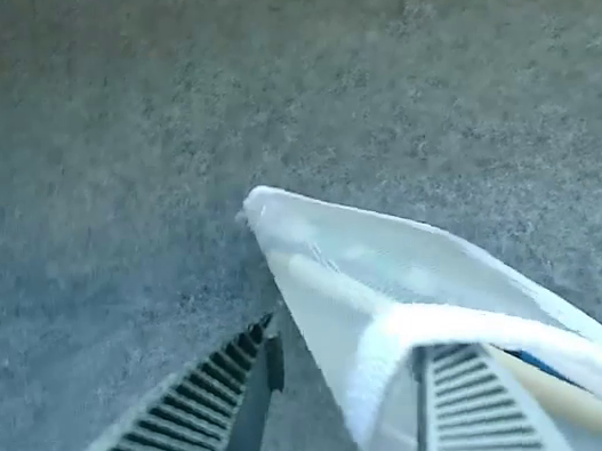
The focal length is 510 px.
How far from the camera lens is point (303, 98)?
374mm

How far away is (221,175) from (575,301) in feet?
0.764

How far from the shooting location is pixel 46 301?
33.1 cm

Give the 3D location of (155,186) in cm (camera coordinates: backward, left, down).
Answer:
(-35.8, 10.0, -2.7)

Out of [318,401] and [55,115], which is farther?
[55,115]

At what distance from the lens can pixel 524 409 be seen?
0.292ft

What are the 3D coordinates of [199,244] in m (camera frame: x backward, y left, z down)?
(-0.335, 0.066, 0.013)

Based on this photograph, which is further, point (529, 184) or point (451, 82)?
point (451, 82)

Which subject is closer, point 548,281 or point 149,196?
point 548,281

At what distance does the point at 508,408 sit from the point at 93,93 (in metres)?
0.390

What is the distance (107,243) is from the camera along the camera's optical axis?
343 millimetres

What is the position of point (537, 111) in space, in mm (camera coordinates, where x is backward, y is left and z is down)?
(-346, -157, -76)

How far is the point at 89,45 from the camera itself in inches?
16.53

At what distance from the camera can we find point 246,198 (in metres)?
0.345

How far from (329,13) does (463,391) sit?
1.195ft

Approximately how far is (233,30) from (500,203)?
241 mm

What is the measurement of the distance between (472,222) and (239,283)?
0.487ft

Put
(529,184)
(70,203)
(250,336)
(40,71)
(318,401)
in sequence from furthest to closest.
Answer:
(40,71) → (70,203) → (529,184) → (318,401) → (250,336)

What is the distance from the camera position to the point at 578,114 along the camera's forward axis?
341 millimetres

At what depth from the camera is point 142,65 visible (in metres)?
0.405

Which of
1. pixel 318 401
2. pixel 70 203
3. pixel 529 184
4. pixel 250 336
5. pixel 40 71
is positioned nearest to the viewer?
pixel 250 336

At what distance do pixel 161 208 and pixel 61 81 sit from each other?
0.148m

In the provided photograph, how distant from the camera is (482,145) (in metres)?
0.340
